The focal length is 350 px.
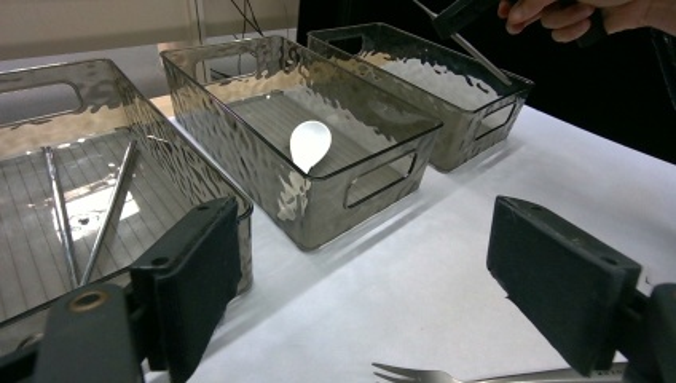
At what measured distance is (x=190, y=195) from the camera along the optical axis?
28.9 centimetres

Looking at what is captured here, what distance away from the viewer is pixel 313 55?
1.335ft

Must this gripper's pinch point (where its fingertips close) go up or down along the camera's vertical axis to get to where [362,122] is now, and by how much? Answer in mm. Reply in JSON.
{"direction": "up", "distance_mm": 83}

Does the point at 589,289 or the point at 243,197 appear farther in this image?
the point at 243,197

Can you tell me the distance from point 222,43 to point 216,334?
12.66 inches

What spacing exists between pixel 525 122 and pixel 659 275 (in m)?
0.276

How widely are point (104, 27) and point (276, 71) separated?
4.005 ft

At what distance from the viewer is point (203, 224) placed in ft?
0.265

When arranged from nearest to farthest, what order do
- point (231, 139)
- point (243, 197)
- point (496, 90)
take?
point (243, 197)
point (231, 139)
point (496, 90)

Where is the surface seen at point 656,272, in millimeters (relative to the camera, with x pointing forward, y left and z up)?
(303, -283, -72)

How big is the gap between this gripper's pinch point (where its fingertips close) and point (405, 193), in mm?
232

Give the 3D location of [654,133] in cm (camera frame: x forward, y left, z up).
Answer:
(64.0, -59.4, 10.8)

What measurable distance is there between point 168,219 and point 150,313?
238mm

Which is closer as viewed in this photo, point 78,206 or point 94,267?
point 94,267

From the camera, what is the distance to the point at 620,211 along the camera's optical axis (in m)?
0.366

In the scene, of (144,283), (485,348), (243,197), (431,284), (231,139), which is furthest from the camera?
(231,139)

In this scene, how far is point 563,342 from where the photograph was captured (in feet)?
0.237

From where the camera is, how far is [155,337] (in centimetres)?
6.7

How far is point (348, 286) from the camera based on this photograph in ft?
0.838

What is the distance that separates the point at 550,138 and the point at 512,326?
342mm

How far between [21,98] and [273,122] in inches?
9.37

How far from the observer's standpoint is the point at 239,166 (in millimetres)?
307

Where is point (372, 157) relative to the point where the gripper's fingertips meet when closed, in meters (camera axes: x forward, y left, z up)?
(0.140, -0.015, 0.031)

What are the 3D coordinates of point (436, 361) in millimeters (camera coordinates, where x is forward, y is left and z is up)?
(220, -64, -109)

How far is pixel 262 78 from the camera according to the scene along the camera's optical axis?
457 mm

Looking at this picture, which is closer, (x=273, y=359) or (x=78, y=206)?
(x=273, y=359)

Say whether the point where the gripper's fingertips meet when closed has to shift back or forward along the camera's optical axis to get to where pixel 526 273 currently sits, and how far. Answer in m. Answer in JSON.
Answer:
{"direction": "back", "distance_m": 0.031}
